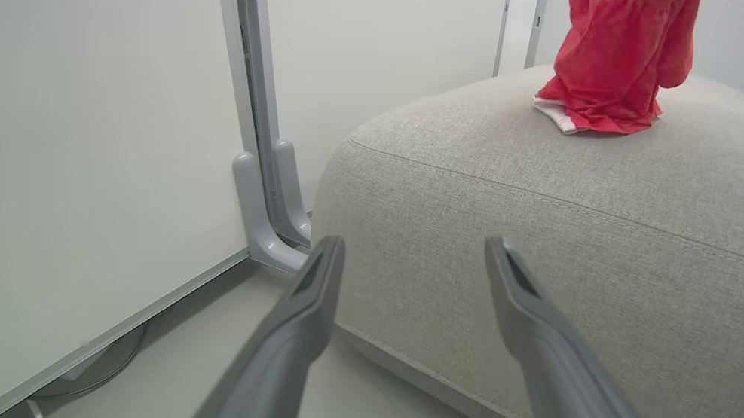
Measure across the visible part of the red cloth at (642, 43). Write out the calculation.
Real size ≈ 10.3 cm
Edges: (569, 32), (692, 52)
Size in pixels = √((692 − 569)² + (52 − 32)²) = 125 px
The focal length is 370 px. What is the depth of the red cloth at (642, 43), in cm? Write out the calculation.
Depth = focal length × real size / size in pixels = 370 × 10.3 / 125 = 30.5 cm
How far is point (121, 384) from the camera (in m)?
0.47
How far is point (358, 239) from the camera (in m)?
0.37
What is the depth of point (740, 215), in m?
0.25
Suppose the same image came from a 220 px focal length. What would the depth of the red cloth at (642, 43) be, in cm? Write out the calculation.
Depth = focal length × real size / size in pixels = 220 × 10.3 / 125 = 18.1 cm
